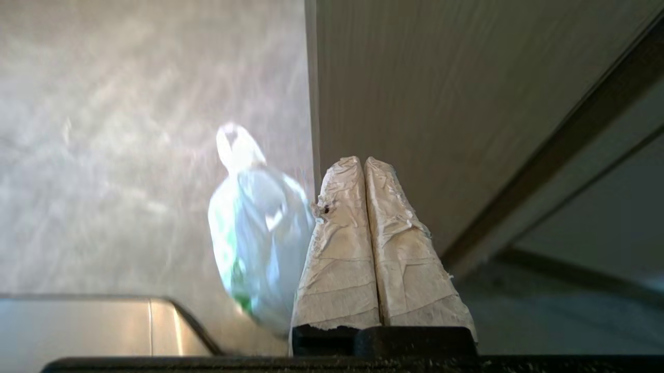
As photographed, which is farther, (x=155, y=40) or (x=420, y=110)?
(x=155, y=40)

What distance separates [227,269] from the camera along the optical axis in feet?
2.10

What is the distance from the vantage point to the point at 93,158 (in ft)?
2.90

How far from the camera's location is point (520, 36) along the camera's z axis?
0.682 feet

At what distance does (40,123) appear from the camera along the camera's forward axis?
0.94 meters

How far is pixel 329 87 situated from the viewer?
0.28 m

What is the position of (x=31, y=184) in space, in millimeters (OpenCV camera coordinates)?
(-762, -8, 839)

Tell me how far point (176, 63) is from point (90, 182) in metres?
0.47

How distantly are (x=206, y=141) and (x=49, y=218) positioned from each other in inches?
16.01

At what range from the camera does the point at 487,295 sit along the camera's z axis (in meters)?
0.75

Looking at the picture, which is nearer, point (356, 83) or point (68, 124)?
point (356, 83)

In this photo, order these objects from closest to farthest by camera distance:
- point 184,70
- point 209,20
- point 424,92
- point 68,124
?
1. point 424,92
2. point 68,124
3. point 184,70
4. point 209,20

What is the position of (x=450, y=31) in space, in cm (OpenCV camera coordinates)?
(7.7, -10.2, 21.8)

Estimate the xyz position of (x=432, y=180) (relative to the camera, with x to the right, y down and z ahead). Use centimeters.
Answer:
(10.6, -0.7, 35.5)

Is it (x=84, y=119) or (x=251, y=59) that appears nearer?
(x=84, y=119)

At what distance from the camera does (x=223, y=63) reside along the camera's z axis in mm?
1086

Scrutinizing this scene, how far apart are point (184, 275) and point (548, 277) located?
32.37 inches

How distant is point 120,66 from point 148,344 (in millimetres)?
982

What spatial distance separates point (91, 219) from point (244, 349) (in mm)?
489

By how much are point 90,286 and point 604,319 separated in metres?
1.12

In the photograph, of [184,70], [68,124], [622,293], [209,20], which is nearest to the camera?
[622,293]

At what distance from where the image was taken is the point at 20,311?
43.8 cm

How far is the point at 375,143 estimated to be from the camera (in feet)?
1.08
